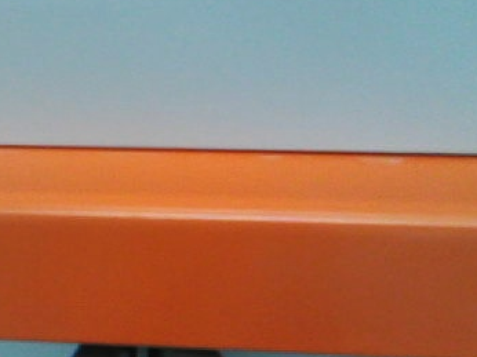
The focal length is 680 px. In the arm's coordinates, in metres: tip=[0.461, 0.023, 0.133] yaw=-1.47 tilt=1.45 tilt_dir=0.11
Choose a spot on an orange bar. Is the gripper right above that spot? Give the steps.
Orange bar: pixel (142, 270)
Spot straight below the gripper: (148, 349)
Error right in the picture: about -0.001 m
Error up in the picture: about -0.018 m (measured in the arm's xy plane; from this camera angle, the point appears above the landing spot)
Picture right, in the arm's axes = (cos(yaw), sin(yaw)) = (cos(-1.47), sin(-1.47)) = (0.101, -0.995)
Picture up, in the arm's axes = (-sin(yaw), cos(yaw)) = (0.995, 0.101)
Move = error right * picture right + error up * picture up = -0.001 * (0.101, -0.995) + (-0.018) * (0.995, 0.101) = (-0.018, -0.001) m
Goal = tip + move = (0.461, 0.023) + (-0.018, -0.001) = (0.443, 0.022) m
Length of the move = sqrt((-0.018)^2 + (-0.001)^2) = 0.018 m
Lined up (within 0.02 m)? 0.018 < 0.02, so yes
